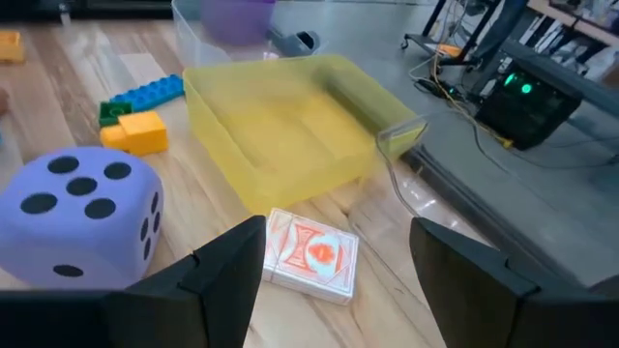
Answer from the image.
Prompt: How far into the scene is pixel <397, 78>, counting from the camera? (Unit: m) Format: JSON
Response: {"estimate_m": 2.73}

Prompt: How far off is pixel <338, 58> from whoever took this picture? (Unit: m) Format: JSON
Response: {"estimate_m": 0.48}

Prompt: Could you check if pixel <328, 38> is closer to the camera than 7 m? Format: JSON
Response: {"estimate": true}

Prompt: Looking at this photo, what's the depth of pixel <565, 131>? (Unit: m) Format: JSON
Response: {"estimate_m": 2.87}

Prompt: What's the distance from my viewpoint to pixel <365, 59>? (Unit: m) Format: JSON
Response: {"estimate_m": 2.85}

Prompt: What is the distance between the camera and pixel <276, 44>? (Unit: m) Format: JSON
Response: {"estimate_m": 0.58}

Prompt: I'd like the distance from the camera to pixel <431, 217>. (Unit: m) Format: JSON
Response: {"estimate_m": 0.39}

